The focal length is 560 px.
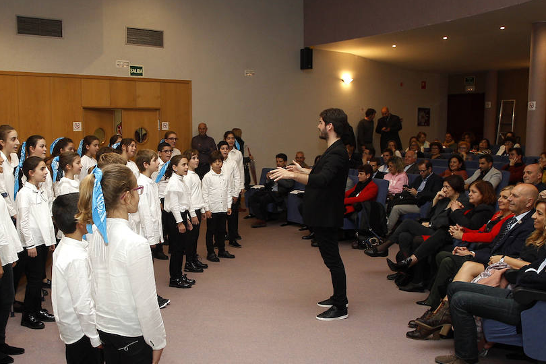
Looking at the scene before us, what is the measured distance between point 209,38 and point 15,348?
29.7 ft

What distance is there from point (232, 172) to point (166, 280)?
6.00ft

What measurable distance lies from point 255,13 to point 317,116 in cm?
287

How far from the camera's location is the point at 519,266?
4326mm

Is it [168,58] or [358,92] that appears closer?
[168,58]

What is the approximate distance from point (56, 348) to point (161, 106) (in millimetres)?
7593

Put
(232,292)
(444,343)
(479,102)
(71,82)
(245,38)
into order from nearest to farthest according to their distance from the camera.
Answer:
(444,343), (232,292), (71,82), (245,38), (479,102)

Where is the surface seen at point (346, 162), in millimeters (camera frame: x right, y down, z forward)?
(605, -157, 4848)

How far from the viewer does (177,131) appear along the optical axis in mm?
11544

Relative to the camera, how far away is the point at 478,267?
15.6ft

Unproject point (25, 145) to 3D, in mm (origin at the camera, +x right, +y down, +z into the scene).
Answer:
(-2575, -386, 5651)

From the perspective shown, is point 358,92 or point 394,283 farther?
point 358,92

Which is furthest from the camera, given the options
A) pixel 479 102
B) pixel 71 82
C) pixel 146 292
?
pixel 479 102

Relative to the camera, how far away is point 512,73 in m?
17.5

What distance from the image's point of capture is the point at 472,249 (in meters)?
5.25

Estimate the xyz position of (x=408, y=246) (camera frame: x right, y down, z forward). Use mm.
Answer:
(1456, 706, 6328)

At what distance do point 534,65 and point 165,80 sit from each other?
6.64 metres

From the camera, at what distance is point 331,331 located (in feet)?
15.7

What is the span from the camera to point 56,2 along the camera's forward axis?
9.69m

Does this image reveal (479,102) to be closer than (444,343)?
No

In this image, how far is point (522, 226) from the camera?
4641mm

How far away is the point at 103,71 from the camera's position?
409 inches

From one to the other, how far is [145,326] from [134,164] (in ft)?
15.8
